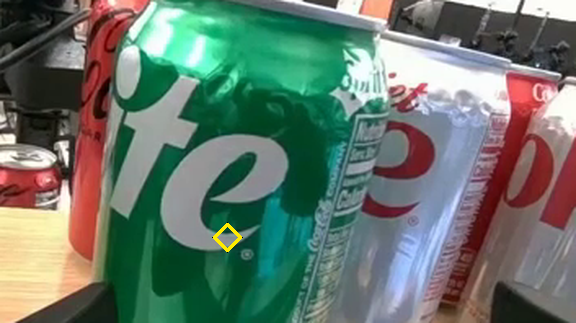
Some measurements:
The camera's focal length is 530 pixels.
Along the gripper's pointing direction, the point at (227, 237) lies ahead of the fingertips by 0.3 inches.
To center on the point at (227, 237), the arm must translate left.
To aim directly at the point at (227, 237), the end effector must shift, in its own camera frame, up.
